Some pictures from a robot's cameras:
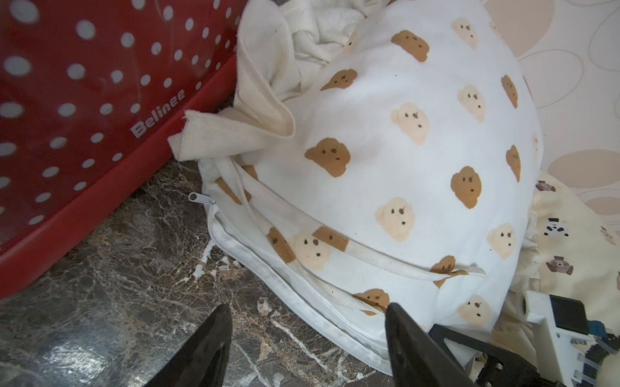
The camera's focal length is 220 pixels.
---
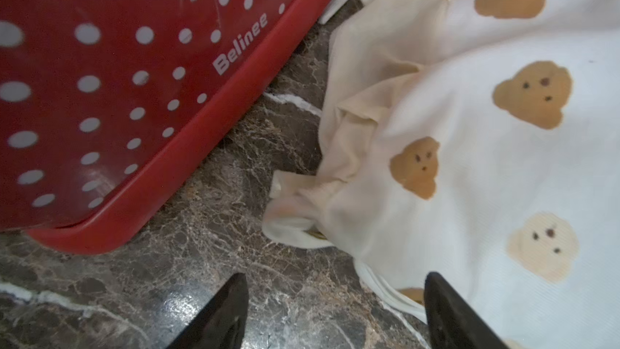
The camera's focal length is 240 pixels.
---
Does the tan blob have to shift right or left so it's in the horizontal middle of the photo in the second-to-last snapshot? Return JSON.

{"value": "left"}

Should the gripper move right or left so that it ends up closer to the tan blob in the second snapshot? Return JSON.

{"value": "right"}

